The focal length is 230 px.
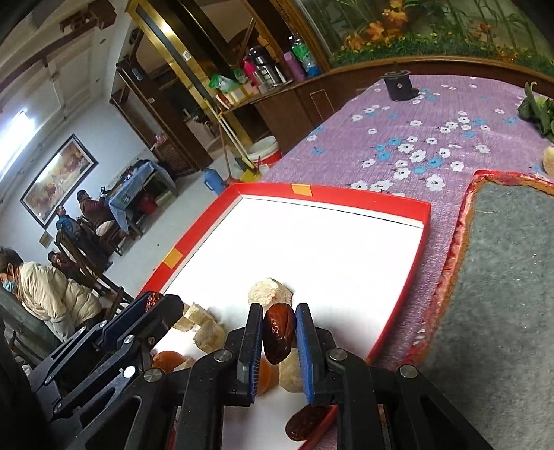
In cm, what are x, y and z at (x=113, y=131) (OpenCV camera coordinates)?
(-338.0, -209.3, 362.4)

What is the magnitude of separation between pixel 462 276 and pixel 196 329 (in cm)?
23.0

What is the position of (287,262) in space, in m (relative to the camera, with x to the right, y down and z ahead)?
(0.010, 0.034, 0.203)

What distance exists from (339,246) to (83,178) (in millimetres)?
5123

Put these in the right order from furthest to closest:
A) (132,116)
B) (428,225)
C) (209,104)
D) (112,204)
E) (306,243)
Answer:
(132,116) > (112,204) > (209,104) > (306,243) > (428,225)

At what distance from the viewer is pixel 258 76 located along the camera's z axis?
152.7cm

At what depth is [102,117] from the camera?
11.095 feet

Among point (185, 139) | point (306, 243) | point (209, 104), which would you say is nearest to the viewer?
point (306, 243)

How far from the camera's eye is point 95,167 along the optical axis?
348.5 cm

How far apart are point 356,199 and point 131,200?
3775 mm

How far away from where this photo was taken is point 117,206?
2753mm

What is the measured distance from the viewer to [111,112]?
11.437 ft

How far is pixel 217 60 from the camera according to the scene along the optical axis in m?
1.682

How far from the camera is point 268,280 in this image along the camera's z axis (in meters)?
0.170

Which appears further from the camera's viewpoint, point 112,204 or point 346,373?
point 112,204

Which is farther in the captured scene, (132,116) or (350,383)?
(132,116)

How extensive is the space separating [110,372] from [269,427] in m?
0.102

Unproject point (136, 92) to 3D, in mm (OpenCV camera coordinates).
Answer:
(-2160, -2180, 2673)

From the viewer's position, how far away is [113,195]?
9.370ft

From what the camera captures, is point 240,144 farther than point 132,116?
No

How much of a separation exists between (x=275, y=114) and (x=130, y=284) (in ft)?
7.414

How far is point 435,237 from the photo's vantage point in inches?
6.22

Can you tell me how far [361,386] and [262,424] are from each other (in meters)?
0.102
